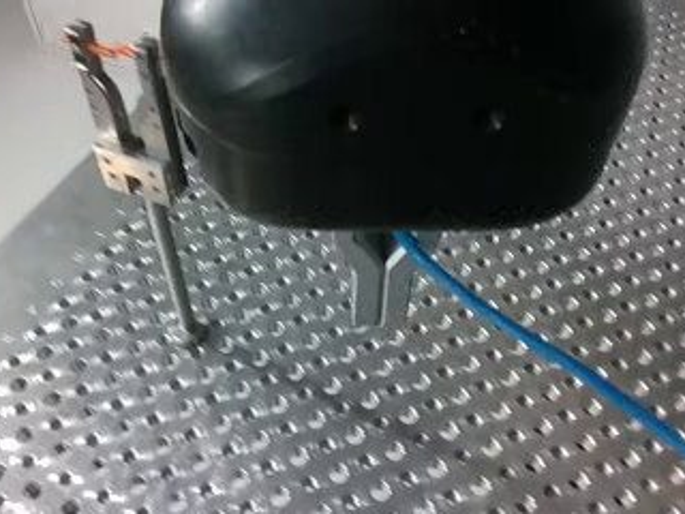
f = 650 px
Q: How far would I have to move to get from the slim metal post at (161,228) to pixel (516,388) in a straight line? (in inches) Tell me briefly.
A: 7 inches or so.
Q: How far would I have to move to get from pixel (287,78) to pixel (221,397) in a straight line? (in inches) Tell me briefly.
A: 10 inches or so.
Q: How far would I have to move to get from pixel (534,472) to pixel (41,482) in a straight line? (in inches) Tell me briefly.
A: 9 inches or so.
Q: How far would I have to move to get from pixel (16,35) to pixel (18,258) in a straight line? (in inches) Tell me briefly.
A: 65 inches or so.
